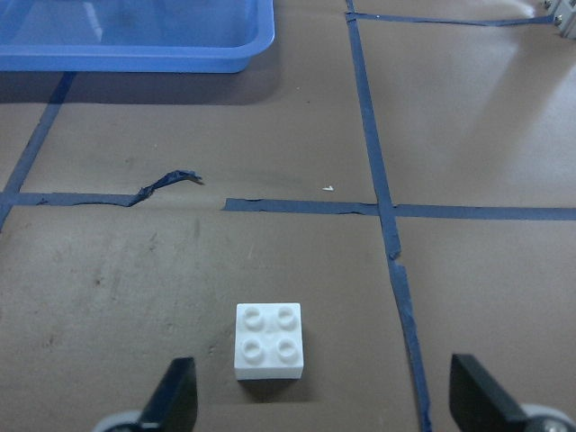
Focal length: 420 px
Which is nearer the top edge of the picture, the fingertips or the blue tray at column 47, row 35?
The blue tray at column 47, row 35 is closer to the top edge than the fingertips.
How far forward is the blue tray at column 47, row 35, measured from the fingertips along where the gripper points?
22.7 centimetres from the fingertips.
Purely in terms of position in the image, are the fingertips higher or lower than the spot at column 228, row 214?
In the image, the fingertips appear lower than the spot at column 228, row 214.
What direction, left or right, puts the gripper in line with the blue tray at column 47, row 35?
Hmm, left.
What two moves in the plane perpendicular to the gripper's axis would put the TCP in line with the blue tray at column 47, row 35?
Go 22.6 centimetres left and 19.2 centimetres up.
